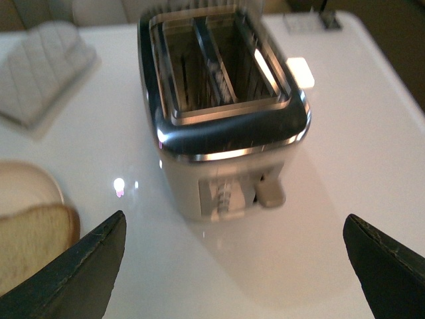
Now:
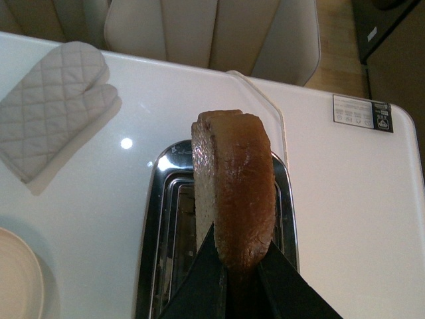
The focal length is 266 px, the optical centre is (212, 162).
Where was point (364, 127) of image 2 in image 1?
[319, 30]
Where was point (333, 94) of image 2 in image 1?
[284, 14]
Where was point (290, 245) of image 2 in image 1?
[268, 38]
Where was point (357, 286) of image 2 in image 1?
[357, 140]
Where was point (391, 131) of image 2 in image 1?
[342, 28]
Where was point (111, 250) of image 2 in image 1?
[120, 164]
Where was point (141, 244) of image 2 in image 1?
[140, 67]
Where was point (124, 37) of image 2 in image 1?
[91, 16]
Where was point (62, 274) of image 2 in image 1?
[78, 191]
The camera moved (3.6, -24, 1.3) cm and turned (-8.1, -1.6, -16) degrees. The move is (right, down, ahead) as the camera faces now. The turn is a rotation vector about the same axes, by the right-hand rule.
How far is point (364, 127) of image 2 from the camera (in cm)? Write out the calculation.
Match in image 1: (319, 30)
Lens distortion: small
With the camera's turn undone = (319, 30) rotated by (8.1, 1.6, 16) degrees = (377, 18)
Parallax in y = 18 - 127 = -109 px
Pixels from centre = 18 - 162 = -144 px
Depth = (focal length * move down - pixels from centre * move ahead) / parallax = (266 * (-24) - (-144) * 1.3) / (-109) = (-6384 - (-187.2)) / (-109) = -6196.8 / (-109) = 56.9 cm
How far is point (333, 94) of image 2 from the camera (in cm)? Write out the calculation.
Match in image 1: (284, 14)
Lens distortion: small
With the camera's turn undone = (284, 14) rotated by (8.1, 1.6, 16) degrees = (346, -11)
Parallax in y = -11 - 94 = -105 px
Pixels from centre = -11 - 162 = -173 px
Depth = (focal length * move down - pixels from centre * move ahead) / parallax = (266 * (-24) - (-173) * 1.3) / (-105) = (-6384 - (-224.9)) / (-105) = -6159.1 / (-105) = 58.7 cm
